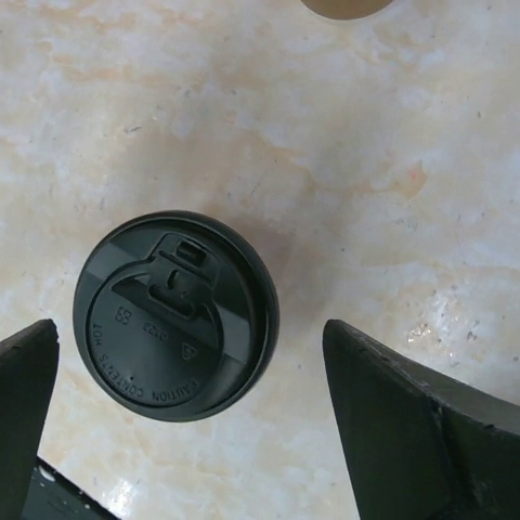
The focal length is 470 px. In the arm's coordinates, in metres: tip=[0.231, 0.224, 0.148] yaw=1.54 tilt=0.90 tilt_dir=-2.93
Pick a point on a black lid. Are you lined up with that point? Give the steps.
Black lid: pixel (174, 291)
Where the gripper would land if lowered vertically: (217, 315)
Error right in the picture ≈ -0.017 m
Error up in the picture ≈ 0.009 m
Picture right, in the arm's axes = (cos(yaw), sin(yaw)) = (cos(1.54), sin(1.54)) = (0.031, 1.000)
Picture up, in the arm's axes = (-sin(yaw), cos(yaw)) = (-1.000, 0.031)
Move = error right × picture right + error up × picture up = -0.017 × (0.031, 1.000) + 0.009 × (-1.000, 0.031) = (-0.010, -0.017) m
Target = tip + move = (0.231, 0.224) + (-0.010, -0.017) = (0.221, 0.207) m
Length of the move = √((-0.010)² + (-0.017)²) = 0.01972 m
Lined up (within 0.02 m)? 0.01972 < 0.02, so yes
